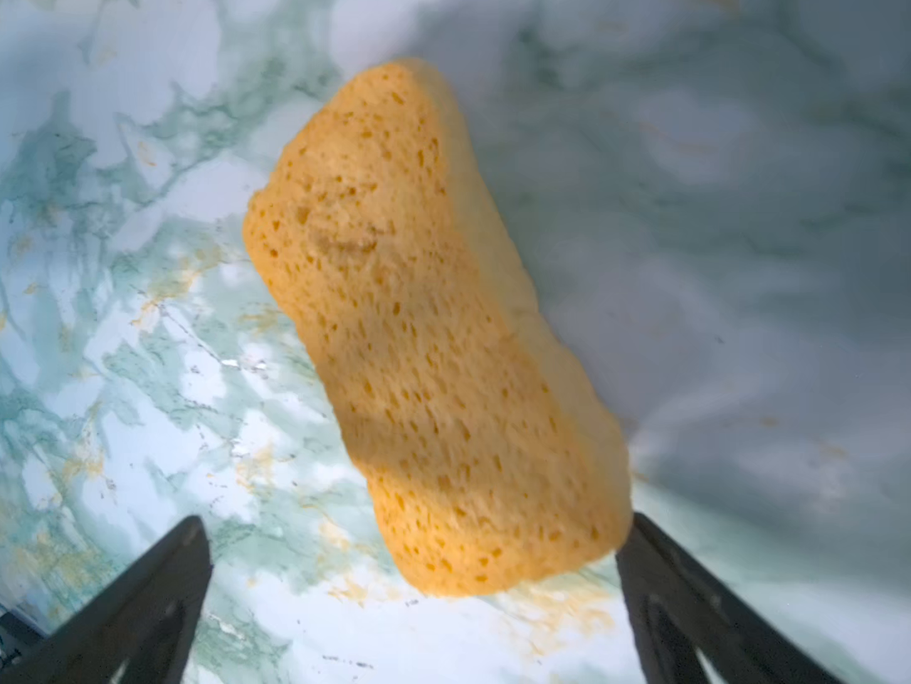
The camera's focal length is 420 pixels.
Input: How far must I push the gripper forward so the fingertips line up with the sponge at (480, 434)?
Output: 5 millimetres.
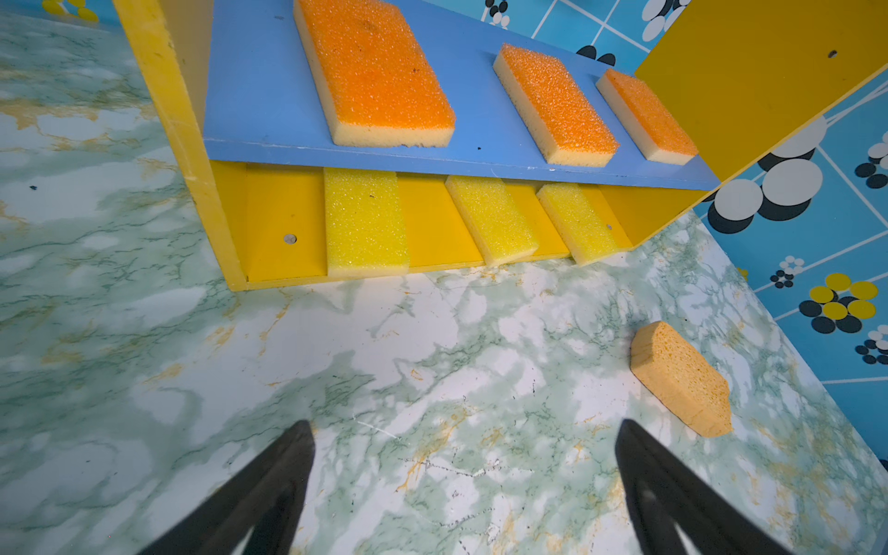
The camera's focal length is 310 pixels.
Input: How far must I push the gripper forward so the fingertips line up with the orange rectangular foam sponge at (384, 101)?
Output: 131 millimetres.
